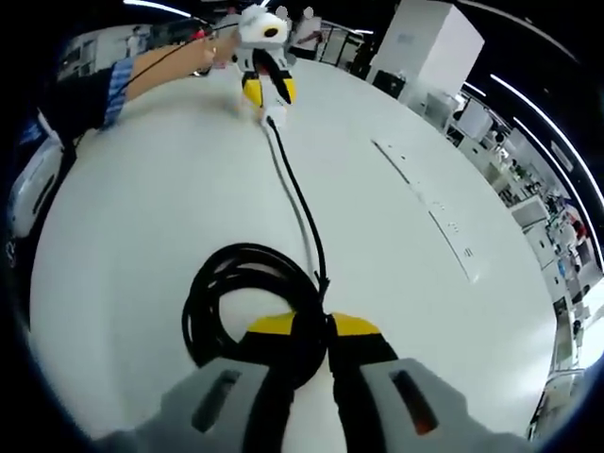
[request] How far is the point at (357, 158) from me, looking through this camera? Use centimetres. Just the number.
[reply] 29
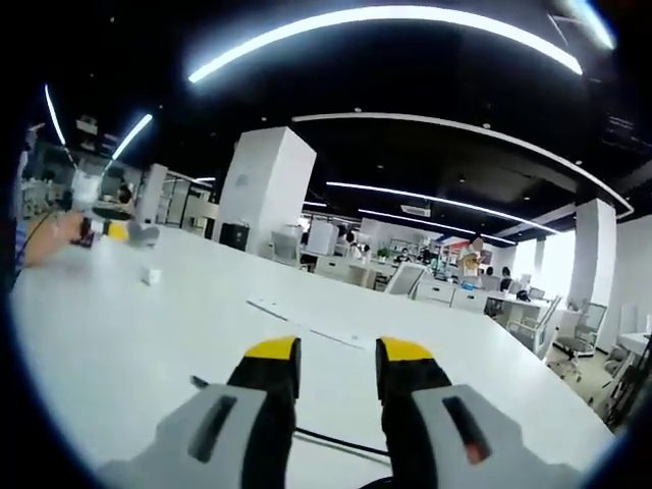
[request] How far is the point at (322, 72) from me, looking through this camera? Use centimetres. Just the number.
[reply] 188
